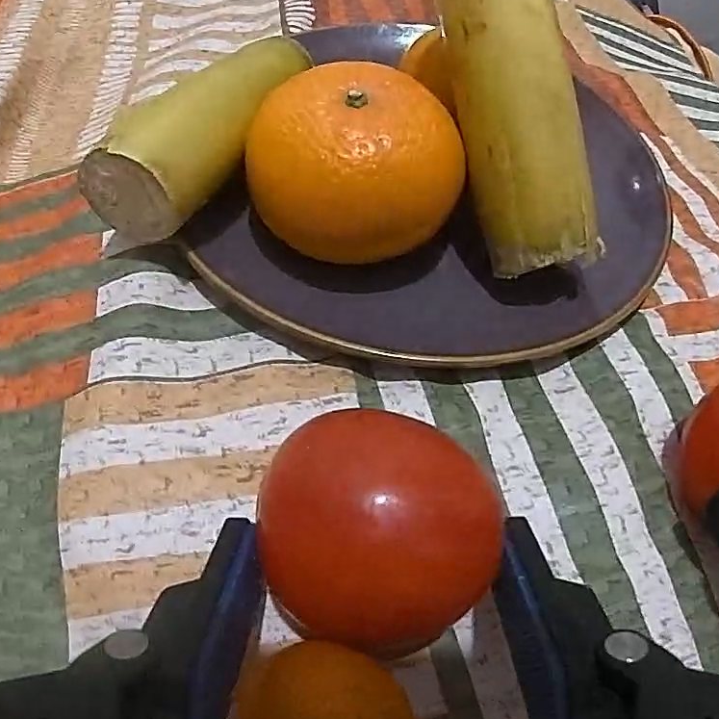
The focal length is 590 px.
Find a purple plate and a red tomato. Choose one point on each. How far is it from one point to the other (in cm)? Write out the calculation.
Purple plate: at (428, 306), depth ≈ 17.7 cm
Red tomato: at (380, 524), depth ≈ 9.6 cm
Gap in the image plane ≈ 4.8 cm
Depth gap = 17.7 − 9.6 = 8.1 cm
Distance = √(gap in the image plane² + depth gap²) = √(4.8² + 8.1²) = 9.4 cm
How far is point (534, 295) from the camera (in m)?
0.18
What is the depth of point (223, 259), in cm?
17.1
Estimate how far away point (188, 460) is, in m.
0.14
